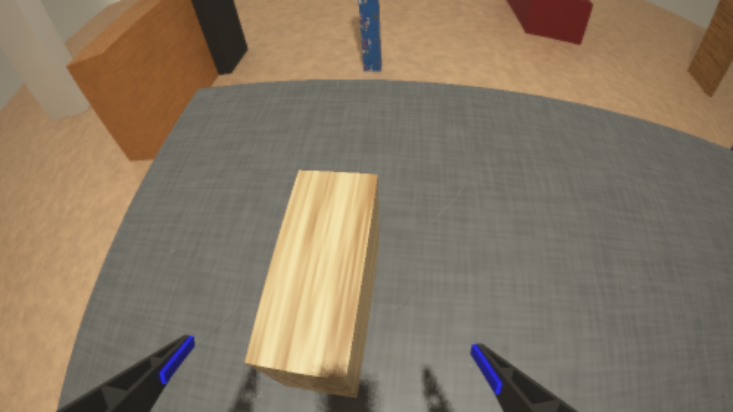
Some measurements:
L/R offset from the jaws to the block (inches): left 0.3
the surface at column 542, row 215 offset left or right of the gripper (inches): right 6.7
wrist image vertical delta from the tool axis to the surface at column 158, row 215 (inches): up 0.9
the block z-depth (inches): 6.8
